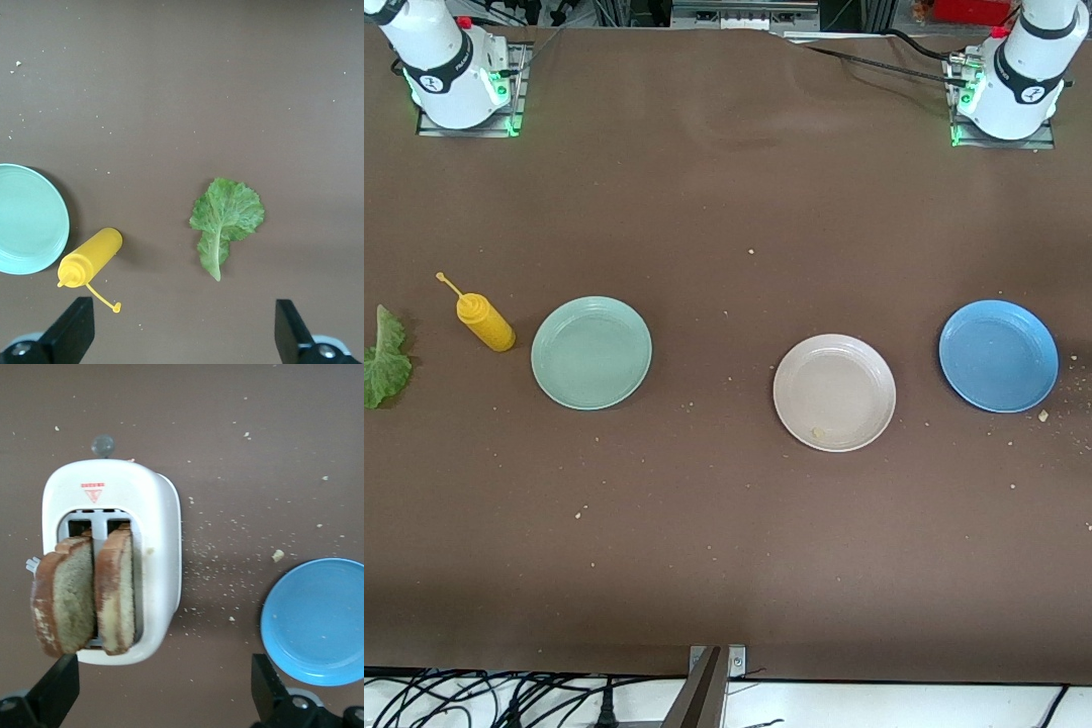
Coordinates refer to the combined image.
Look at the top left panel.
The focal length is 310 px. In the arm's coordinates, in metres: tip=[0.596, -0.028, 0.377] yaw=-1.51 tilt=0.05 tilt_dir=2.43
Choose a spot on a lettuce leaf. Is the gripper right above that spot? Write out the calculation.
Lettuce leaf: pixel (224, 215)
Spot straight below the gripper: (207, 195)
Gap right in the image: about 0.028 m
Gap up in the image: about -0.033 m
Image right, in the arm's axes = (cos(yaw), sin(yaw)) = (cos(-1.51), sin(-1.51)) = (0.061, -0.998)
Image up, in the arm's axes = (-sin(yaw), cos(yaw)) = (0.998, 0.061)
Move = gap right * image right + gap up * image up = 0.028 * (0.061, -0.998) + (-0.033) * (0.998, 0.061) = (-0.031, -0.030) m
New position = tip + move = (0.596, -0.028) + (-0.031, -0.030) = (0.565, -0.058) m
Distance to move = sqrt((-0.031)^2 + (-0.030)^2) = 0.043 m
Lined up (within 0.02 m)? 0.043 >= 0.02, so no
